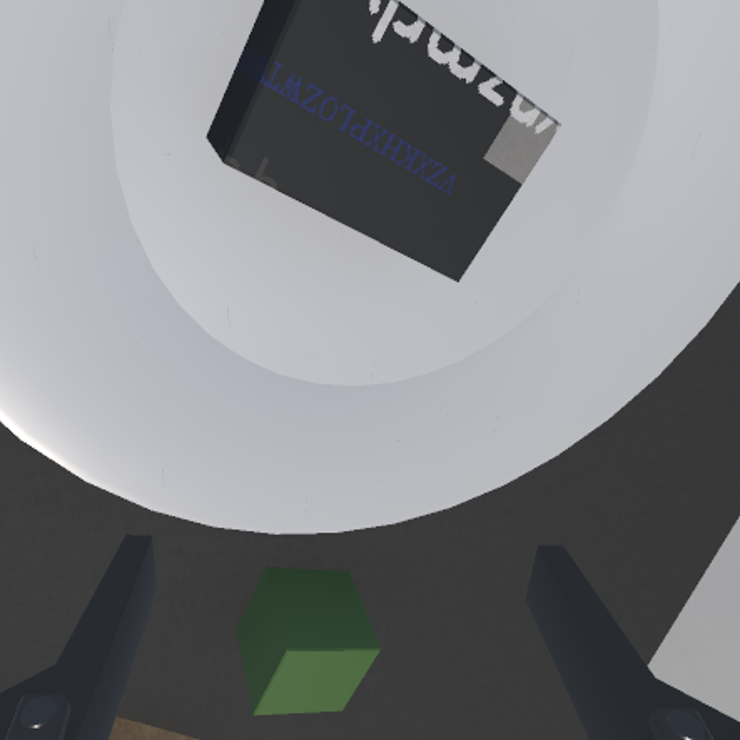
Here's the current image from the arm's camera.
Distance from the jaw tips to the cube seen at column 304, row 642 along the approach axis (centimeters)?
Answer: 5.5 centimeters.
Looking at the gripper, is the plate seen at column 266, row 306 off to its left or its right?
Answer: Left.
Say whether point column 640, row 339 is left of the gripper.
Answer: Nope.
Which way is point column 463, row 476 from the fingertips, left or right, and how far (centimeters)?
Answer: 4.9 centimeters to the right.
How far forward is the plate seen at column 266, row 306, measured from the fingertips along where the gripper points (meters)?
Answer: 0.064 meters.
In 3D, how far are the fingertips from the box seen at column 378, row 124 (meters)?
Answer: 0.093 meters.
